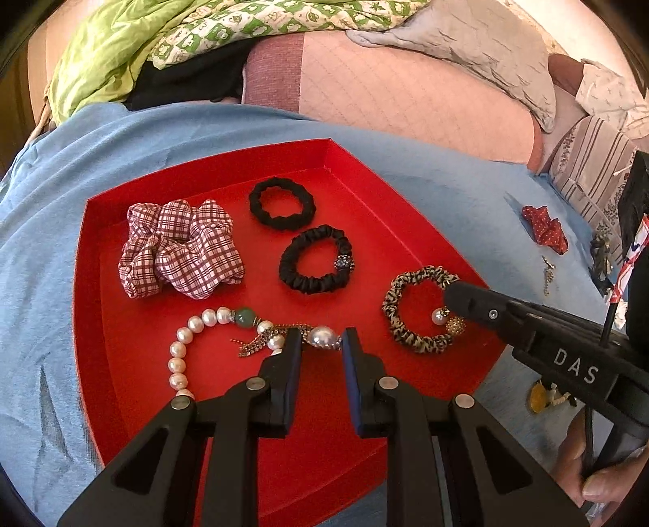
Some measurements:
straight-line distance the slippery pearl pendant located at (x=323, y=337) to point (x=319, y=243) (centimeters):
8.0
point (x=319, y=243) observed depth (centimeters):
18.1
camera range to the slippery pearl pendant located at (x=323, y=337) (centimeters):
12.1
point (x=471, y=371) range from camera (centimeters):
12.2
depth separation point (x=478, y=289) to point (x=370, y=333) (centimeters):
2.6
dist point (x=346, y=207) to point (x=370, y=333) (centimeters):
11.6
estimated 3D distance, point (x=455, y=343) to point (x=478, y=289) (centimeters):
4.9
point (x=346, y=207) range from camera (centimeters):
21.4
